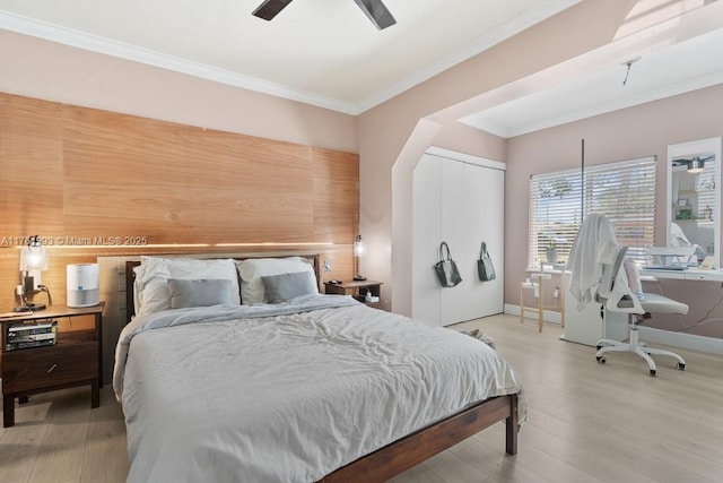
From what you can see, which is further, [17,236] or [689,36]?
[17,236]

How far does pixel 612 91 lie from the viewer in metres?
3.87

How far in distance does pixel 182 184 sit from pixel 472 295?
3.85 meters

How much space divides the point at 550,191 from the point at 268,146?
12.4 ft

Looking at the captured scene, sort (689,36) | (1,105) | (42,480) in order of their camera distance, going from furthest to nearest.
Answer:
(1,105) > (689,36) > (42,480)

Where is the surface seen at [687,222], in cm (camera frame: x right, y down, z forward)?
(341, -20, 368)

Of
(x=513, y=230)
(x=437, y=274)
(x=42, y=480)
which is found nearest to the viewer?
(x=42, y=480)

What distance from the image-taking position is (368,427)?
1.38 metres

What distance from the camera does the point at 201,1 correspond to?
2377 millimetres

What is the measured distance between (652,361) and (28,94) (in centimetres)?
541

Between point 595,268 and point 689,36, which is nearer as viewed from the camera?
point 689,36

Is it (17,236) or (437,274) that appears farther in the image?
(437,274)

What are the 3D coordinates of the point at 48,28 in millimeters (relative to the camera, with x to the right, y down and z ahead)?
(-2357, -1597, 2646)

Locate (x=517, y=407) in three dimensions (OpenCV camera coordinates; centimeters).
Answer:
(86, 91, 193)

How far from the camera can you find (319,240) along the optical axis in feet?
13.2

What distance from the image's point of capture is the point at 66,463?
6.07 ft

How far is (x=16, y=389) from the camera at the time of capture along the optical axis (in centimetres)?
221

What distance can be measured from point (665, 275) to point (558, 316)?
1.56 metres

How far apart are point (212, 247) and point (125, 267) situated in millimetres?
716

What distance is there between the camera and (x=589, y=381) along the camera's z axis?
289 cm

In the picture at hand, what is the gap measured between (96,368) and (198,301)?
0.79 metres

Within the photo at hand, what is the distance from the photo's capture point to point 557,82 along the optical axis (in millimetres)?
2639

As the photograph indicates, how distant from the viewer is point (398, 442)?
148 centimetres
